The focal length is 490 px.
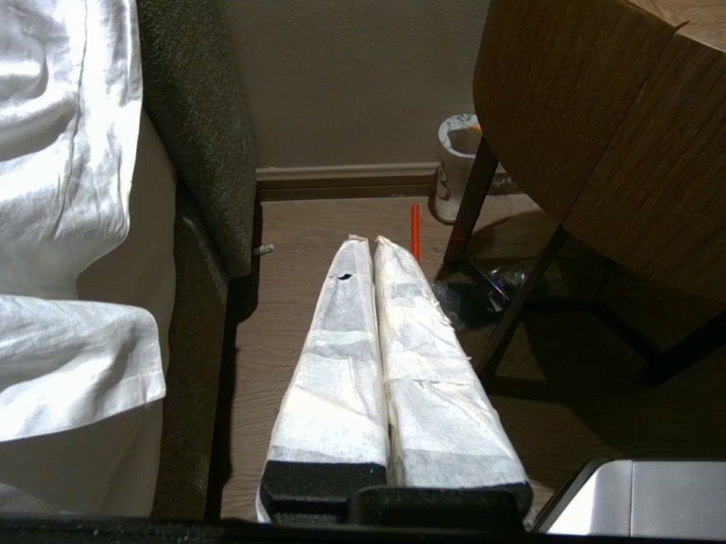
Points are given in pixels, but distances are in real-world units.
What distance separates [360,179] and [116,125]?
67.8cm

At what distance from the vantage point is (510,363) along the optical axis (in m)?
0.839

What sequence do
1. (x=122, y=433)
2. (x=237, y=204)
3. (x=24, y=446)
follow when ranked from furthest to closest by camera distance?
(x=237, y=204)
(x=122, y=433)
(x=24, y=446)

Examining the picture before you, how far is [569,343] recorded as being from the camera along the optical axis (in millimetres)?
861

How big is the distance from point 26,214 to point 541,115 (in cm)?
32.4

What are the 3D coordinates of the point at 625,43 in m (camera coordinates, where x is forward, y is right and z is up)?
(0.278, 0.141, 0.124)

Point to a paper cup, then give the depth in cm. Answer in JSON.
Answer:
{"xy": [457, 167], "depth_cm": 81.5}

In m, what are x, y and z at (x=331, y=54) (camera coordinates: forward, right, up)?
(0.737, -0.049, 0.326)

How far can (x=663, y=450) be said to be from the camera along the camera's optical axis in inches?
30.09

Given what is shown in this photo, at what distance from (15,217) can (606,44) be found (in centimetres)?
32.2

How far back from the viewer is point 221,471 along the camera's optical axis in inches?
28.47

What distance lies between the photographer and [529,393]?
0.814 m

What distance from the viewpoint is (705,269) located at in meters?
0.348

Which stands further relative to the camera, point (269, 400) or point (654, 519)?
point (269, 400)

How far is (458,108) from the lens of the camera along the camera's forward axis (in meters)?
0.845

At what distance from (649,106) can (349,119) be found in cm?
61.3

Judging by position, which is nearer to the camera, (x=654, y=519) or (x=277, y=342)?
(x=654, y=519)

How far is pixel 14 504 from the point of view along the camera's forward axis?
22.2 cm
